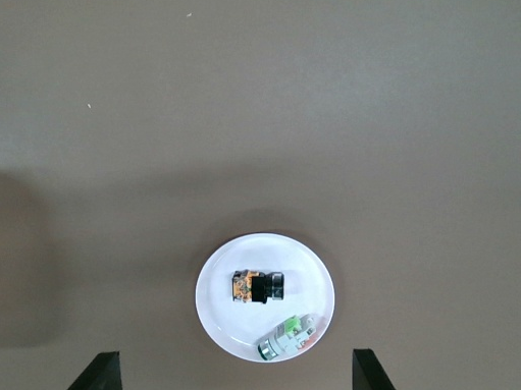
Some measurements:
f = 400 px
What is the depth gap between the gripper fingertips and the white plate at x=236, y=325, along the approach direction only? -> 14.6in ahead.
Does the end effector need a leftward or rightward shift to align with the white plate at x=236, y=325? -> My answer: left.
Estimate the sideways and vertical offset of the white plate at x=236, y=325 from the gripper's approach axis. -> It's 0.9in to the left and 5.4in down in the gripper's frame.
